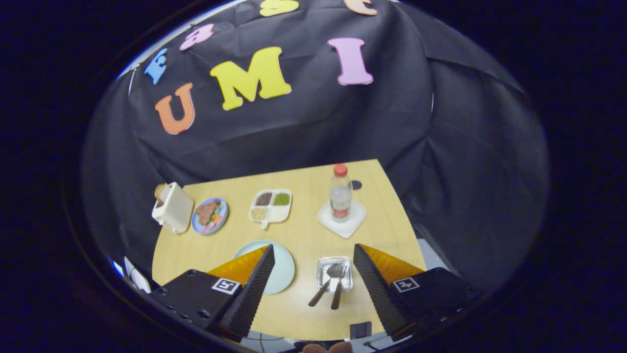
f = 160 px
**Find a divided snack tray and give the pixel.**
<271, 204>

**Any idea how far the spot at <366, 291> is from the spot at <209, 135>?**
962 mm

**Find the pale green plate. Give the pixel, then the depth in millimeters.**
<283, 268>, 358 mm

**Does the white coaster sit beyond the 600 mm mark from the camera? Write 1 for yes and 0 for no.**
0

**What depth does the camera see the spot at <272, 175> at?**
722 mm

